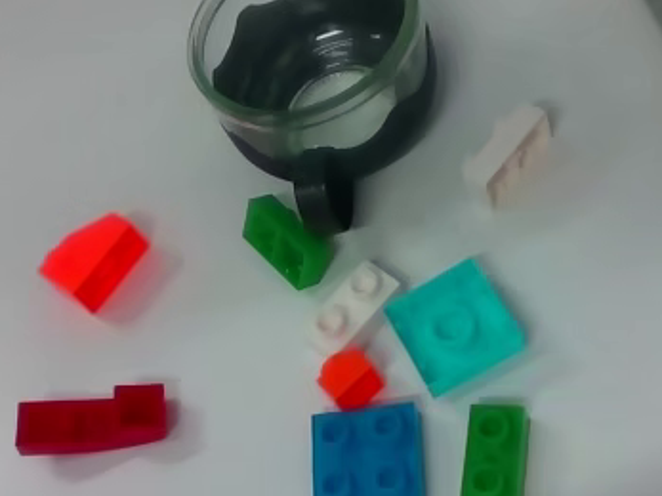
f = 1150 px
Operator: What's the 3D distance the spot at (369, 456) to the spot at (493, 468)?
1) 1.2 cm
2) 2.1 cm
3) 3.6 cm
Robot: 3) 3.6 cm
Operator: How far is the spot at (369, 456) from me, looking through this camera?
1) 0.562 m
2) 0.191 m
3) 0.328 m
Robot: 3) 0.328 m
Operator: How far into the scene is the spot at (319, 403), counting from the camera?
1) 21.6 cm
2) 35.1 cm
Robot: 2) 35.1 cm
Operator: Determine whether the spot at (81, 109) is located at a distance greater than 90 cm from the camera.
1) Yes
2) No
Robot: 2) No
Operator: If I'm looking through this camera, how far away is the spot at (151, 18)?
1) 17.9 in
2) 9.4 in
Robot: 1) 17.9 in
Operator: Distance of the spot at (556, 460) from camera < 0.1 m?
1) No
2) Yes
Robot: 1) No
